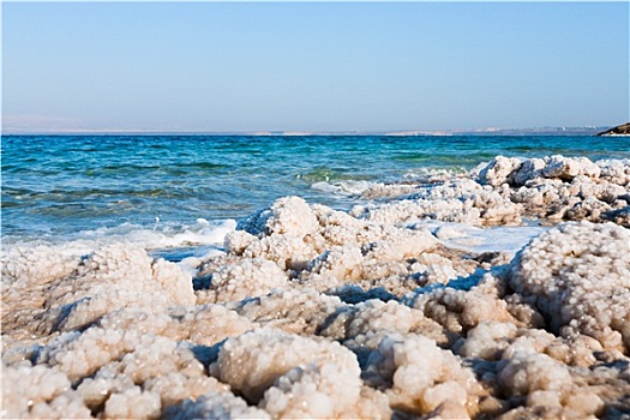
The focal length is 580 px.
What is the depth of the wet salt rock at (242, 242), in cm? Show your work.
Opposite edges: (224, 239), (258, 239)
True size ≈ 28.0 cm
Apparent size = 258 − 224 = 34 px
Distance from the camera = focal length × true size / apparent size = 580 × 28.0 / 34 = 477.6 cm
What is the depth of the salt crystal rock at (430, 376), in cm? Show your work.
Opposite edges: (367, 358), (479, 399)
True size ≈ 32.6 cm
Apparent size = √((479 − 367)² + (399 − 358)²) = 119 px
Distance from the camera = focal length × true size / apparent size = 580 × 32.6 / 119 = 158.9 cm
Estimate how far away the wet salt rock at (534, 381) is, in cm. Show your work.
Opposite edges: (496, 378), (571, 378)
True size ≈ 20.6 cm
Apparent size = 571 − 496 = 75 px
Distance from the camera = focal length × true size / apparent size = 580 × 20.6 / 75 = 159.3 cm
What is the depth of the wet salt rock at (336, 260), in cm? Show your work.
Opposite edges: (314, 274), (355, 246)
True size ≈ 32.8 cm
Apparent size = √((355 − 314)² + (274 − 246)²) = 50 px
Distance from the camera = focal length × true size / apparent size = 580 × 32.8 / 50 = 380.5 cm
